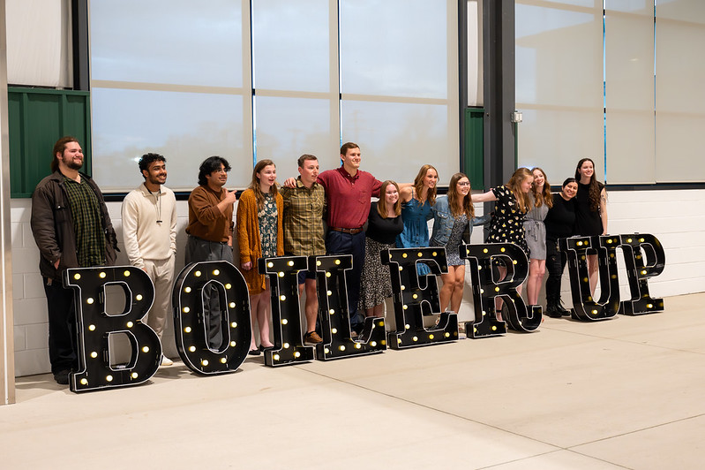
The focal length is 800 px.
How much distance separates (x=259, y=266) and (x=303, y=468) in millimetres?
2516

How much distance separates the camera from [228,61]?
668 cm

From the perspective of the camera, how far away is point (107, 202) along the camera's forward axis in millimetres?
6141

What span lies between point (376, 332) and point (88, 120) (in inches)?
108

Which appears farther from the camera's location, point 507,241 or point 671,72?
point 671,72

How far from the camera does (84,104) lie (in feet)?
19.7

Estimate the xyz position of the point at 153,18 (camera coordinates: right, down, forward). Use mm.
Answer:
(-1573, -1716, 6348)

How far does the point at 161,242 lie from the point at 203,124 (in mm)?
1130

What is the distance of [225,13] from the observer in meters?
6.65

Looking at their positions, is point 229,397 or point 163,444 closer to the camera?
point 163,444

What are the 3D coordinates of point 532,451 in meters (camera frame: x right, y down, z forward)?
(0.87, 1.04, 3.88)

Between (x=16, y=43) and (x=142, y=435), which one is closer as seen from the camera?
(x=142, y=435)

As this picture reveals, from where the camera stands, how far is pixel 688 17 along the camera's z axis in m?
9.62

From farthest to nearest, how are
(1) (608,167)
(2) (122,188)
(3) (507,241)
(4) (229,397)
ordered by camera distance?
(1) (608,167) > (3) (507,241) > (2) (122,188) > (4) (229,397)

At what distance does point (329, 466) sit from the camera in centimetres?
369

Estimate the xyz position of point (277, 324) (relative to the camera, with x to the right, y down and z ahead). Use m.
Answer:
(-0.56, 0.67, 5.96)

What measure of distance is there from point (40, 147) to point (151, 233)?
3.33ft

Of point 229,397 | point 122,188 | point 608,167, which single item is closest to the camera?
point 229,397

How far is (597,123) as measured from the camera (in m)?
8.95

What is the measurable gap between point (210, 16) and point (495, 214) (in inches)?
125

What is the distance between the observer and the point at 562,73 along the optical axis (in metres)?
8.68

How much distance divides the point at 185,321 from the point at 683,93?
692 centimetres

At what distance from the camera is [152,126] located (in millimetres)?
6355
